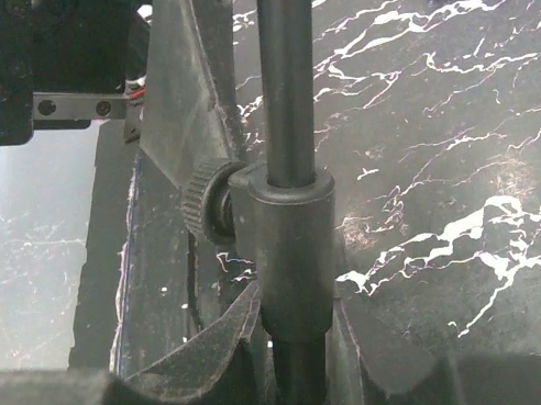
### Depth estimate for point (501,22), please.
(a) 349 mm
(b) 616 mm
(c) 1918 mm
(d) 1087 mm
(a) 349 mm

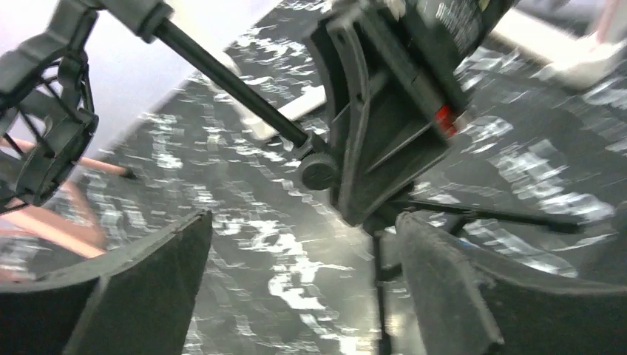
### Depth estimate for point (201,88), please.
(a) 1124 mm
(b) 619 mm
(b) 619 mm

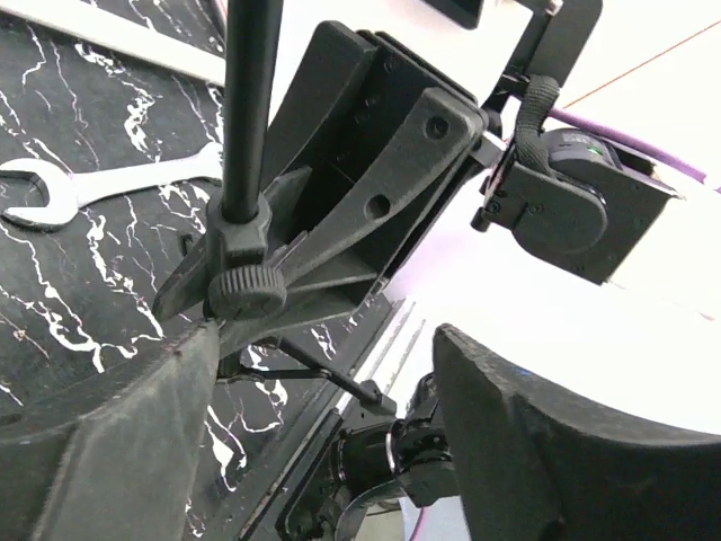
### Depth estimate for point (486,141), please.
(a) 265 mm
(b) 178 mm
(b) 178 mm

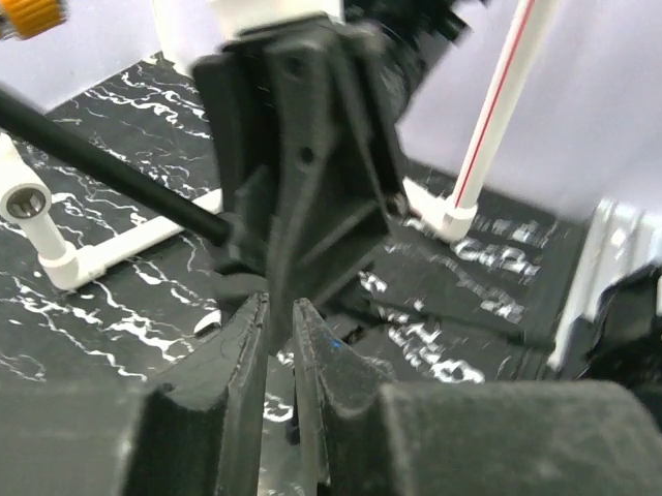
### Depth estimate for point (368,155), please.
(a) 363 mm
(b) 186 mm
(b) 186 mm

